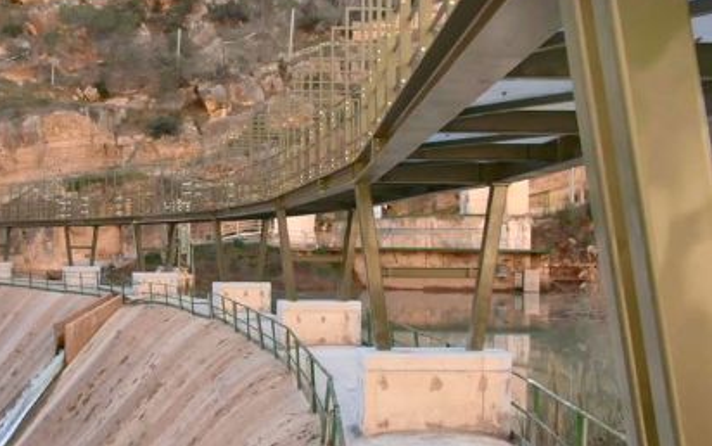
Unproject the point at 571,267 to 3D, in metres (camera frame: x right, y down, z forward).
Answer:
(13.06, 2.69, 62.33)

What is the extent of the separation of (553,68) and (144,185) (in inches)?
2177

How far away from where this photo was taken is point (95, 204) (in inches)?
2272

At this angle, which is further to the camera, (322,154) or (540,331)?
(540,331)

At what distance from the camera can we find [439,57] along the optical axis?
713cm

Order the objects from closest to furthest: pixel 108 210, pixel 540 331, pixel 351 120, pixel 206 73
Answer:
pixel 351 120 → pixel 540 331 → pixel 108 210 → pixel 206 73

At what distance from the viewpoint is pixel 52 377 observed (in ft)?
98.1

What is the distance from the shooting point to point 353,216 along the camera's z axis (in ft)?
89.0

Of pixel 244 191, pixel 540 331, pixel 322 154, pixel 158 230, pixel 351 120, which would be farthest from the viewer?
pixel 158 230

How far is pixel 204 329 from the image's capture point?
983 inches

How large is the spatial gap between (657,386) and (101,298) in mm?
33648

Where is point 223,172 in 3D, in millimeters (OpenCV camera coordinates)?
(-7388, -2850, 56233)

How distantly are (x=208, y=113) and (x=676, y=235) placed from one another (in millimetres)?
71781

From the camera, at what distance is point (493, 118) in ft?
31.8

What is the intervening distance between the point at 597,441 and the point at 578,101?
1541 centimetres

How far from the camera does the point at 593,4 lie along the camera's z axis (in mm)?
3765

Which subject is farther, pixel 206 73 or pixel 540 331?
pixel 206 73

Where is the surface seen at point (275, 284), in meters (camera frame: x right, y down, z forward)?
(-4.61, 3.52, 57.75)

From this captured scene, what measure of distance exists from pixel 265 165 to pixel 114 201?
25.2 m

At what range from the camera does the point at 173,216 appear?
132 feet

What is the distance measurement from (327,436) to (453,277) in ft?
155

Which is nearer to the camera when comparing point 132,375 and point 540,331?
point 132,375

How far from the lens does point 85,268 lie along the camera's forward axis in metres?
44.4
